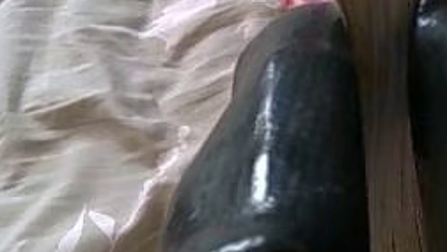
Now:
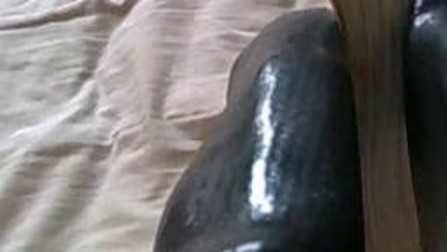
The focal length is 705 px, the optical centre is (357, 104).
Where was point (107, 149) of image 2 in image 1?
out of view
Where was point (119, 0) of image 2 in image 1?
out of view
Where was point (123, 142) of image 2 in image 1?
out of view
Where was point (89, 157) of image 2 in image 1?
out of view
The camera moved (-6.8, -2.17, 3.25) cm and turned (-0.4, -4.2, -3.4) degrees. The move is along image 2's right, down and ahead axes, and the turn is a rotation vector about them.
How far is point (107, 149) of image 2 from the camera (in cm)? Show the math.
In image 1: out of view, so can't triangulate
Depth by eye: about 47.8 cm
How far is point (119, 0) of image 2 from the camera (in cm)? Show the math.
In image 1: out of view, so can't triangulate
Depth by eye: about 56.3 cm
